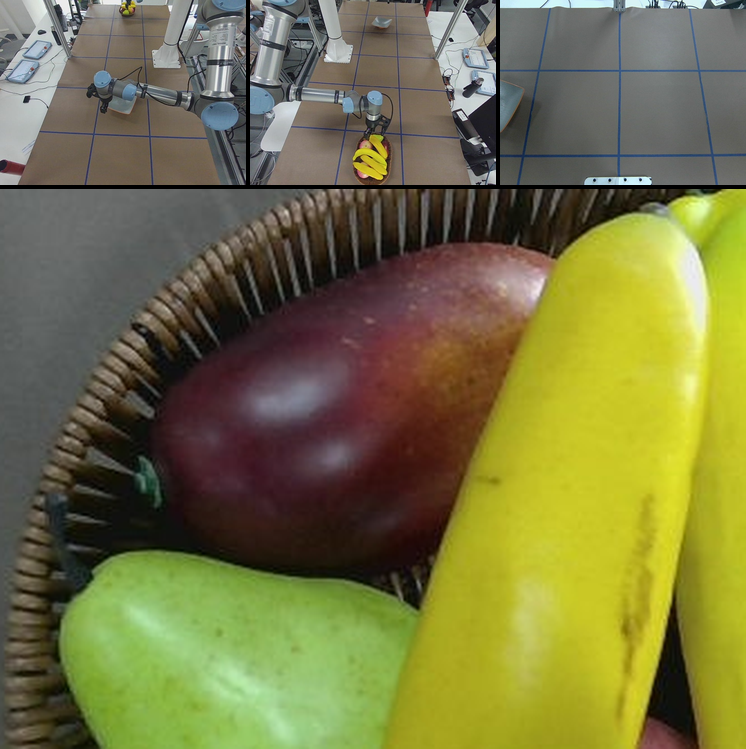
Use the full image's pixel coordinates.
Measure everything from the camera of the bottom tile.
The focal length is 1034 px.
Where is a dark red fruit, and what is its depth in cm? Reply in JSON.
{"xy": [327, 405], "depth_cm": 20.3}
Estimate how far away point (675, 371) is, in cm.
17.7
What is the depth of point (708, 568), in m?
0.198
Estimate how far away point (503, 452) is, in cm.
17.6
